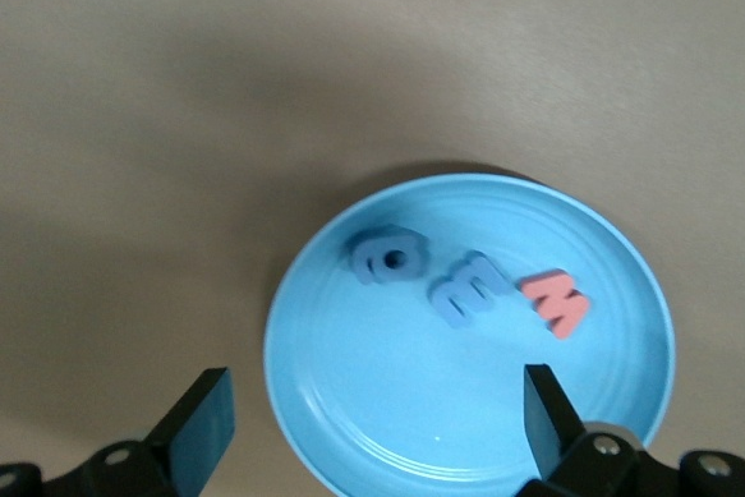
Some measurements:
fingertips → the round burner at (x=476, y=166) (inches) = Round burner not visible
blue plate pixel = (x=385, y=419)
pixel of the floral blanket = Floral blanket not visible
